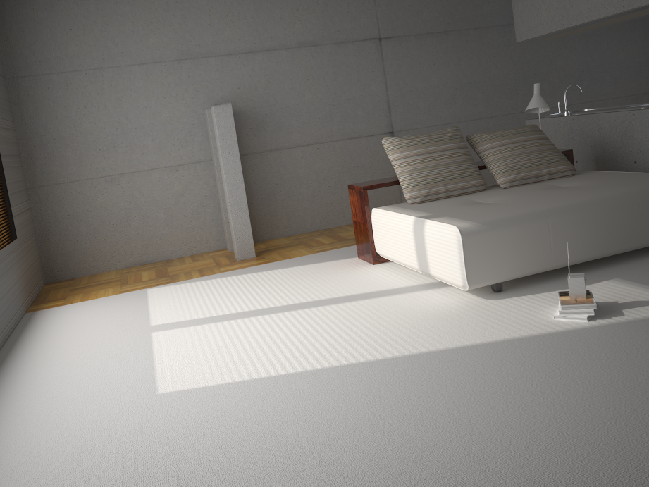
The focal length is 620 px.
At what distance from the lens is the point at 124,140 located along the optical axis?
23.4 ft

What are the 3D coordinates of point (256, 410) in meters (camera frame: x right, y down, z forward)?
(-0.33, 0.79, 3.06)

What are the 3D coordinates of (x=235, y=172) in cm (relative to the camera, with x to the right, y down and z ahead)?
(-95, -76, 661)

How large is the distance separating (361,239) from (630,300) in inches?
100

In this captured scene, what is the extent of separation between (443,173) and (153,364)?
2.90 m

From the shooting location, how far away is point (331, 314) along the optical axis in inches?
172

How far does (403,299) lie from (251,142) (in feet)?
12.4

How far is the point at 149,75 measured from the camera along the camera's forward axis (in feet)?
23.3

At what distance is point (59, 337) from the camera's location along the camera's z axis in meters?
4.82

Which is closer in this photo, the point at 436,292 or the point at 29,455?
the point at 29,455

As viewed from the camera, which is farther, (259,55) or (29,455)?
(259,55)

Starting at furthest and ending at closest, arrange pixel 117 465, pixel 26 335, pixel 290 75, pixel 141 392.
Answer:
1. pixel 290 75
2. pixel 26 335
3. pixel 141 392
4. pixel 117 465

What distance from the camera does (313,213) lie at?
7.92 metres

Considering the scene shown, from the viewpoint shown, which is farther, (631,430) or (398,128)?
(398,128)

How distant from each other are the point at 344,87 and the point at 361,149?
32.1 inches

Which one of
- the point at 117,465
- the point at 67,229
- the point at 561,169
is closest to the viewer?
the point at 117,465

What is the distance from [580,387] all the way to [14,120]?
635 centimetres

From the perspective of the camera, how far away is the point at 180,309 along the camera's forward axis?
16.8 feet

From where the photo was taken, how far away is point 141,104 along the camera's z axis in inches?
281

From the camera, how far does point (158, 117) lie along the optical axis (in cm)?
720

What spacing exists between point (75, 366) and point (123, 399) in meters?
0.85

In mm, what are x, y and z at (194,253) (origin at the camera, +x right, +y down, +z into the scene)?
(-1570, 115, 7549)

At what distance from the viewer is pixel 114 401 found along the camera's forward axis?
11.3ft
